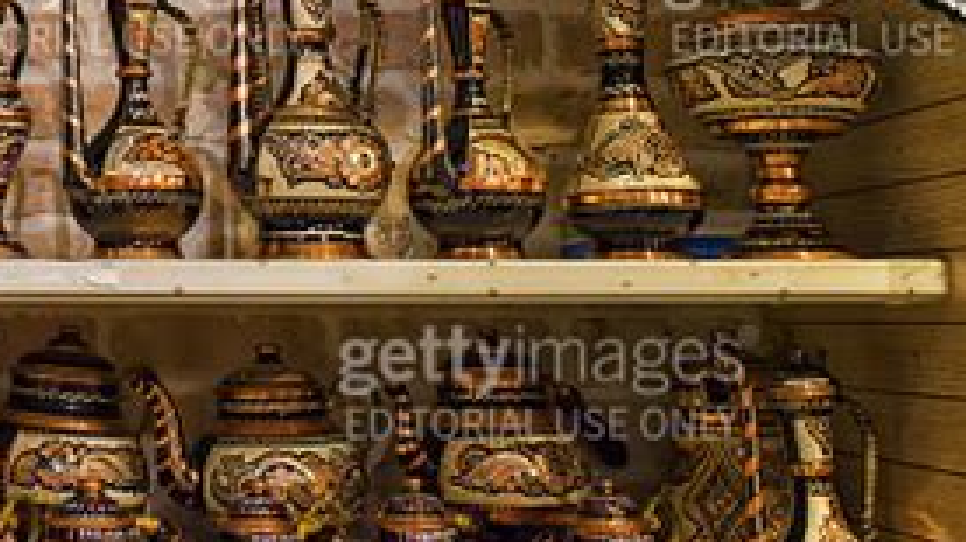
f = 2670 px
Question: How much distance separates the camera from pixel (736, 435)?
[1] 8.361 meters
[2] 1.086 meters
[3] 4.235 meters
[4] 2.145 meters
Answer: 4

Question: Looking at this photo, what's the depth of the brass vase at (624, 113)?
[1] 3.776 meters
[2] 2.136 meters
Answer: 2

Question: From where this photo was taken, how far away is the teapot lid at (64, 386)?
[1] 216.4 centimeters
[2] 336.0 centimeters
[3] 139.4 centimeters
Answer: 1

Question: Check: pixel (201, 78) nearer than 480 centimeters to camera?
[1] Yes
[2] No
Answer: 1

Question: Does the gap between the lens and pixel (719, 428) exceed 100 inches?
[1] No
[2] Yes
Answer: 1

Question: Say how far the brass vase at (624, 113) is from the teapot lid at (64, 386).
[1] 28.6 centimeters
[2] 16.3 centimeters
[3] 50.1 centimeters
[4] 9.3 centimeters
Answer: 3

